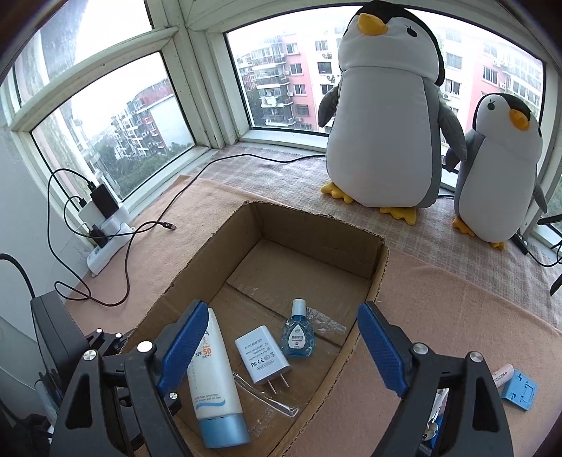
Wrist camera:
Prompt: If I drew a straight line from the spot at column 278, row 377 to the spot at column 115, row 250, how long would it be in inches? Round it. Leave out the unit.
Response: 15

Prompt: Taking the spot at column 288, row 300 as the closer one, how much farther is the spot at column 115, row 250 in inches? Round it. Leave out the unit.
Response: 4

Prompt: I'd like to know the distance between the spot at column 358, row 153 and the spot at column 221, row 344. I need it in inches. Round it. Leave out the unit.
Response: 11

